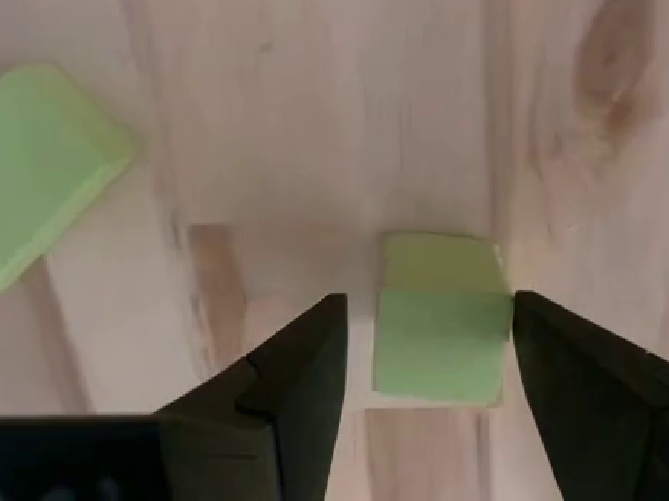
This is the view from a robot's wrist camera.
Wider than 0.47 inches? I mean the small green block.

yes

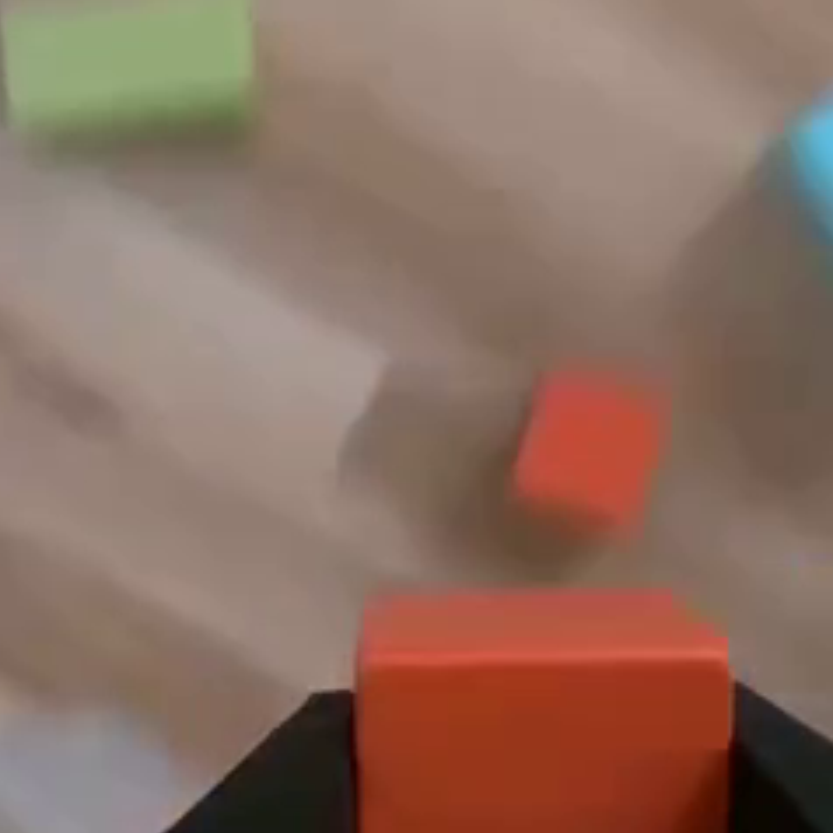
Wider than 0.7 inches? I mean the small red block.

yes

